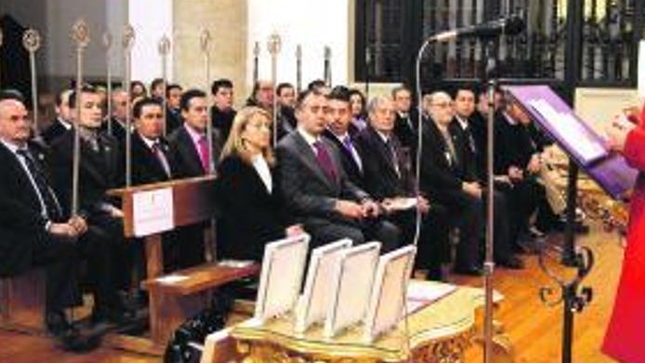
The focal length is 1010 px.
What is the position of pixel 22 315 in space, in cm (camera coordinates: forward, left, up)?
(529, 156, -70)

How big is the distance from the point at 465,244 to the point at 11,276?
319 centimetres

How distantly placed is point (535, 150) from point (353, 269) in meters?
6.02

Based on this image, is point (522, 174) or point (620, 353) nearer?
point (620, 353)

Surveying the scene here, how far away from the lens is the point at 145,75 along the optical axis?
12244 mm

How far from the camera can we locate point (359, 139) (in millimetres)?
6512

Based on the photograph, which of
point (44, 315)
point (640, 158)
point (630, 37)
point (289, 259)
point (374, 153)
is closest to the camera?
point (640, 158)

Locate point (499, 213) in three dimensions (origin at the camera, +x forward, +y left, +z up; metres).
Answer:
(7.15, -1.26, -0.23)

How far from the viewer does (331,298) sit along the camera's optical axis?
2867 millimetres

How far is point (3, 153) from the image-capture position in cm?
510

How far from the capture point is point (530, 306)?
19.6 feet

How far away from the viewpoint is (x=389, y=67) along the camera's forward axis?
11954 millimetres

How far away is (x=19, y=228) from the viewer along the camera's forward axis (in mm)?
4971

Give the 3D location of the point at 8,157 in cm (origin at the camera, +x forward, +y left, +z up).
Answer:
(510, 157, 12)

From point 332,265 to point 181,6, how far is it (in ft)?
26.7

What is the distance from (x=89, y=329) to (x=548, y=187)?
4.20 m

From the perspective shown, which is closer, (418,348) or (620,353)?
(620,353)

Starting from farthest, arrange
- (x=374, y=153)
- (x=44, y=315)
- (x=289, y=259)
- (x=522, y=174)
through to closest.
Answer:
(x=522, y=174) > (x=374, y=153) > (x=44, y=315) > (x=289, y=259)

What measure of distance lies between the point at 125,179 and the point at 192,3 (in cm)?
511

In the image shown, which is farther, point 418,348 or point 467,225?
point 467,225

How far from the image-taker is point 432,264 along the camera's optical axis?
6.60m

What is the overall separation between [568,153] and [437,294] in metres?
1.16

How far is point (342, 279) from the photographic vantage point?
2.82 m
